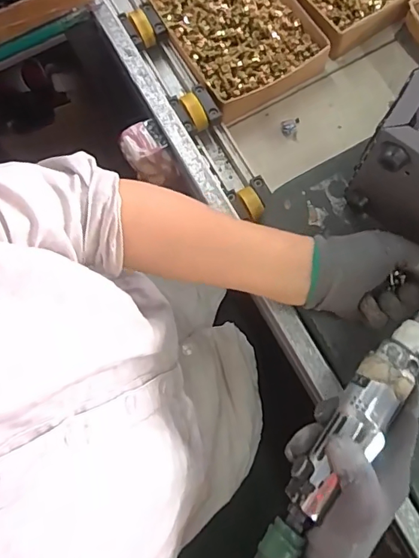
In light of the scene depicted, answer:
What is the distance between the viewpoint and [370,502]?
335mm

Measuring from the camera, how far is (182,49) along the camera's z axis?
0.582 m

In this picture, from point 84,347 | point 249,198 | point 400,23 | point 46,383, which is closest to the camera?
point 46,383

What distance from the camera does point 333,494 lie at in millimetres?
356

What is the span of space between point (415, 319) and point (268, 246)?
0.138 metres

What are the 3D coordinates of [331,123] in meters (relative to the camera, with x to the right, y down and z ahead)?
(0.163, -0.208, 0.601)

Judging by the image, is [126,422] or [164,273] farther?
[164,273]

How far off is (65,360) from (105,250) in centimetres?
11.1

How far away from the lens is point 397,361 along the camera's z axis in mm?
375

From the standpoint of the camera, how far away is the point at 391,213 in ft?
1.481

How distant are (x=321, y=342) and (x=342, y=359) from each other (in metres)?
0.046

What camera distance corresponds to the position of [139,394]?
383 mm

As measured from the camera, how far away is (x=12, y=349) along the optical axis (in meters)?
0.293

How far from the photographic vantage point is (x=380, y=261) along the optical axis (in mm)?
393

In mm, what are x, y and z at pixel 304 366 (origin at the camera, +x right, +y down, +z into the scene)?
(95, 84, 472)

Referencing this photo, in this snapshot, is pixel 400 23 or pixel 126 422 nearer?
pixel 126 422

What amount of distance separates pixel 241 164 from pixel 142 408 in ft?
1.054

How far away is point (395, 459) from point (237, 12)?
0.535 m

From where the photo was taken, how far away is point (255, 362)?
24.89 inches

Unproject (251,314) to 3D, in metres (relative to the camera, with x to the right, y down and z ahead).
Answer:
(0.057, 0.045, 0.627)

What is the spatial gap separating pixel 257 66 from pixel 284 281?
0.315 m

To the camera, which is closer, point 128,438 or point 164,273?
point 128,438

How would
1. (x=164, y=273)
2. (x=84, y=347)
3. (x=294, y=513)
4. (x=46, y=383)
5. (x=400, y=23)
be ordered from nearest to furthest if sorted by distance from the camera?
1. (x=46, y=383)
2. (x=84, y=347)
3. (x=294, y=513)
4. (x=164, y=273)
5. (x=400, y=23)
